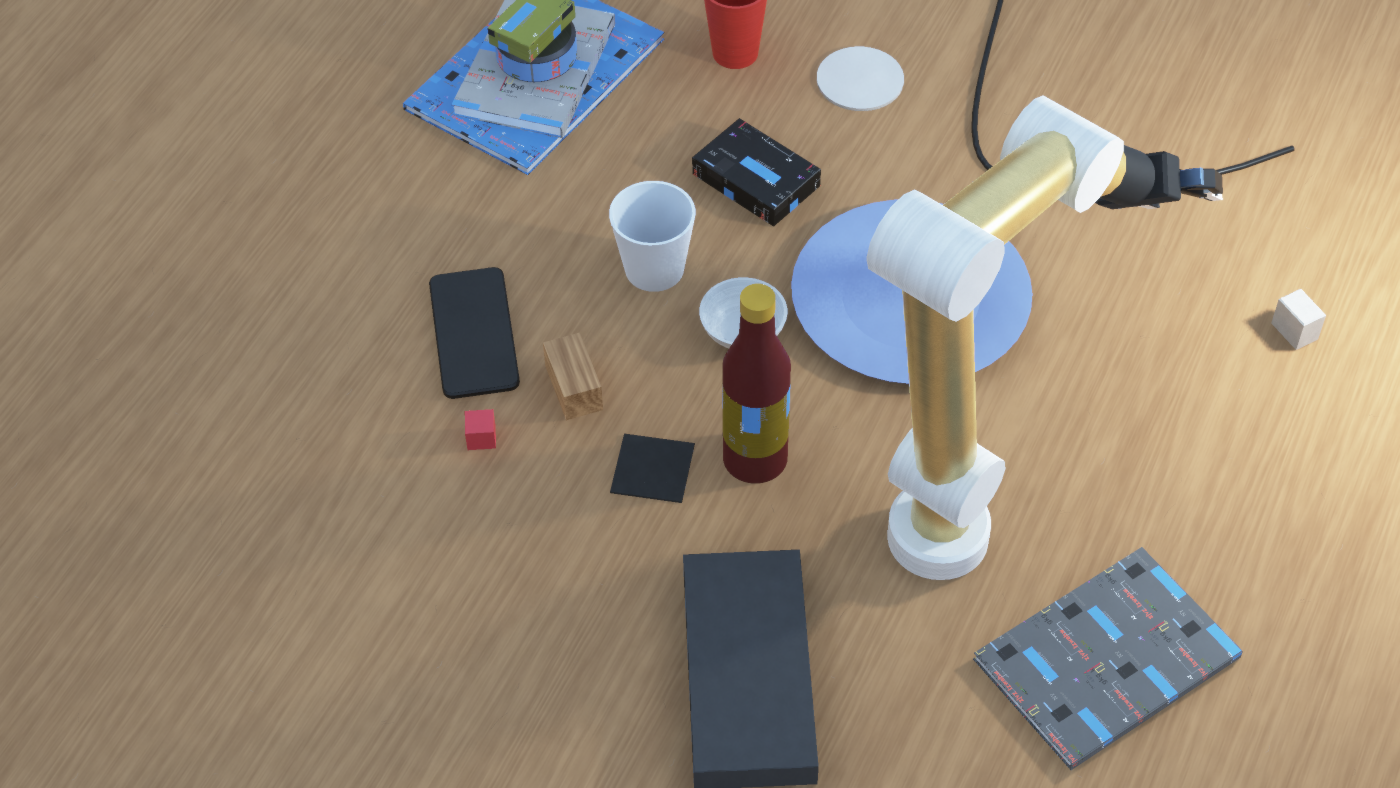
> Can you tell how far the spot at [1102, 673] is from the camera in m? Use a full sentence.
Seen from the camera, the spot at [1102, 673] lies at a depth of 1.93 m.
> Can you tell how far the cube at pixel [480, 429] is from the camera in m? Use a full sentence.
Seen from the camera, the cube at pixel [480, 429] lies at a depth of 2.08 m.
> Can you tell how far the tile at pixel [652, 468] is from the camera in m? Use a full sentence.
Seen from the camera, the tile at pixel [652, 468] lies at a depth of 2.08 m.
> Can you tell how far the spot at [569, 175] is from the camera in m? Use a full sentence.
Seen from the camera, the spot at [569, 175] lies at a depth of 2.30 m.
> Can you tell how far the book at pixel [1106, 657] is from the camera in m? Use a full sentence.
Seen from the camera, the book at pixel [1106, 657] lies at a depth of 1.94 m.
> Can you tell how far the box at pixel [756, 172] is from the camera in m? Use a full sentence.
Seen from the camera, the box at pixel [756, 172] lies at a depth of 2.27 m.
> So how far is the tile at pixel [652, 468] from the box at pixel [756, 172] in m? Use a full sentence.
The box at pixel [756, 172] lies at a distance from the tile at pixel [652, 468] of about 0.36 m.
> In the actual world, the cube at pixel [480, 429] is how far from the book at pixel [1106, 657] in m? Use a full sentence.
Taking depth into account, the cube at pixel [480, 429] and the book at pixel [1106, 657] are 0.60 m apart.
